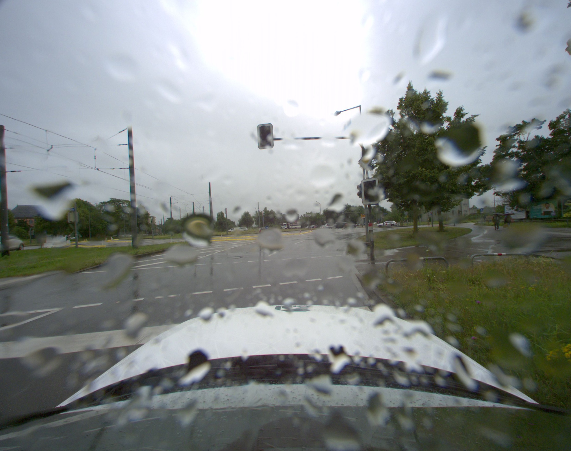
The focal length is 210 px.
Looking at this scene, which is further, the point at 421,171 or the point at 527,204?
the point at 527,204

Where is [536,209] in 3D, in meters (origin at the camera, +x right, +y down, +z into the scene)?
(38.69, -2.35, 33.45)

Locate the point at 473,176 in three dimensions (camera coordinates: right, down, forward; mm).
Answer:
(17604, -4461, 20444)

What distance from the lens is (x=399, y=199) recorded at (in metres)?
22.9

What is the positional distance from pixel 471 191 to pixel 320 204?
27.0 metres

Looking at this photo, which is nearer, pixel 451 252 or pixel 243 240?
pixel 451 252

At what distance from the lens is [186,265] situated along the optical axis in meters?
8.51

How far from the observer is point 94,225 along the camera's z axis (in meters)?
68.9

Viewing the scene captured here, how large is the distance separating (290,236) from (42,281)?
2042 centimetres

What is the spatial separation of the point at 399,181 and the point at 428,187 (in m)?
1.90

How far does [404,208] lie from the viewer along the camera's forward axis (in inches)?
895

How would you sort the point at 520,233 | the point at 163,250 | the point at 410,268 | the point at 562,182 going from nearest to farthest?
the point at 410,268 < the point at 163,250 < the point at 520,233 < the point at 562,182

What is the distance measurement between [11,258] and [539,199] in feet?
192

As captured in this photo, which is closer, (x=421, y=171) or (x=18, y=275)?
(x=18, y=275)

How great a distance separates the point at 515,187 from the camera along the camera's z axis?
112 ft

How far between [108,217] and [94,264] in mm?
83262

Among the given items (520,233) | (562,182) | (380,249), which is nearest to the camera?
(380,249)

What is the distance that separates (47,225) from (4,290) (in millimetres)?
67577

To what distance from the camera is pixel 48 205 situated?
52.9m

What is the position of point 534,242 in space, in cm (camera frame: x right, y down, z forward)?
(1159, 87, 1011)

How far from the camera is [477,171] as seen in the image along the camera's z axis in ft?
67.3

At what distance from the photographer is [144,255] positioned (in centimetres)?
1101

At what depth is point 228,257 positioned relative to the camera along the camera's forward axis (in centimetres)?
1010
